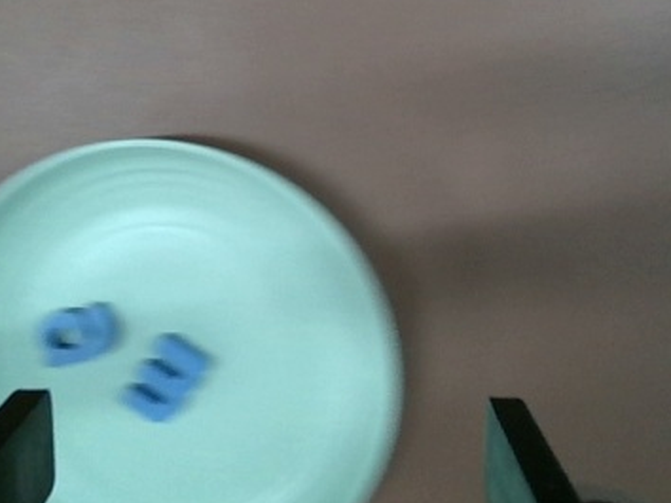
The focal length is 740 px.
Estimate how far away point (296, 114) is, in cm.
31.5
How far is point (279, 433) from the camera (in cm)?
32.0
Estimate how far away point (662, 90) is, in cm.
30.8
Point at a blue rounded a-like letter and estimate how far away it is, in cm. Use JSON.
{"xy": [76, 333], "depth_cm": 32.0}
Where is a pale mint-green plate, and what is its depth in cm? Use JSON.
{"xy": [275, 260], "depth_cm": 31.2}
